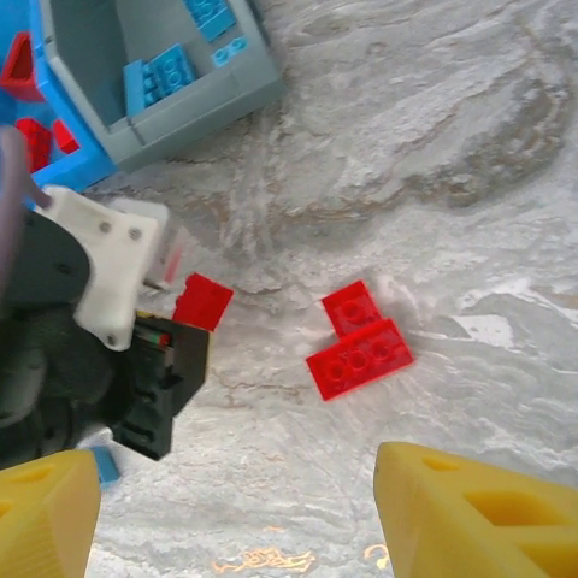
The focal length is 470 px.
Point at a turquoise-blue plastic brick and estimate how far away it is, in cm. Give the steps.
Position in the image: (174, 72)
Edges: (154, 79), (188, 62)
Span in pixels = √((188 − 154)² + (79 − 62)²) = 38 px
Real span ≈ 3.5 cm
Distance = focal length × real span ÷ span in pixels = 470 × 3.5 ÷ 38 = 43.3 cm
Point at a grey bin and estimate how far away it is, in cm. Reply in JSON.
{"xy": [93, 36], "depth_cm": 42.0}
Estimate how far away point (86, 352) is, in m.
0.193
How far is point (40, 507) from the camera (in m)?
0.069
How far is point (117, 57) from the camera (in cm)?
45.4
